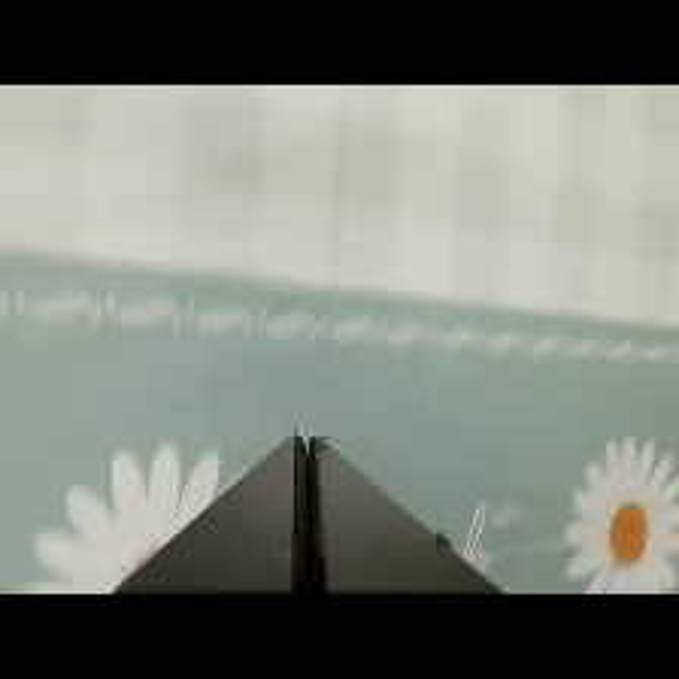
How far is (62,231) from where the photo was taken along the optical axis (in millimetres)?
286

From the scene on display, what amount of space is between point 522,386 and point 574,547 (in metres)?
0.107

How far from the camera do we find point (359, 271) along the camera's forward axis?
360 millimetres

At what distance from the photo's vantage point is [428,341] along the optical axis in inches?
15.11

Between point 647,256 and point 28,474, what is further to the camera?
point 647,256

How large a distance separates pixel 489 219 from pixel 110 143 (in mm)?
211

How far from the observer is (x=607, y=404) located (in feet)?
1.496

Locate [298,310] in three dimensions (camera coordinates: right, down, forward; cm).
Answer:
(-0.8, -1.9, 34.3)

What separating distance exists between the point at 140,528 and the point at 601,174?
0.346 meters

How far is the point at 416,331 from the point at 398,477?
76 mm

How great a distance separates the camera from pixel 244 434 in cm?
32.9

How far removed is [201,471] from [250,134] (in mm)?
152

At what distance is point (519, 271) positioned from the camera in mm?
418

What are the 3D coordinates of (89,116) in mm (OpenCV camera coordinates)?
(-90, -93, 289)

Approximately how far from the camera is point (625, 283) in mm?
467

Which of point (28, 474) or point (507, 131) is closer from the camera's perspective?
point (28, 474)

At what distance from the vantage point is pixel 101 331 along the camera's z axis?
0.295m

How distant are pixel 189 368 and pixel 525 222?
22.0 centimetres

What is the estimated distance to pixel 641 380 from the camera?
47.3 cm

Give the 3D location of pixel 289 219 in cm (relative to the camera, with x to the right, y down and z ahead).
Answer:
(-1.3, -6.1, 34.0)

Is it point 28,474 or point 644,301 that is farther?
point 644,301
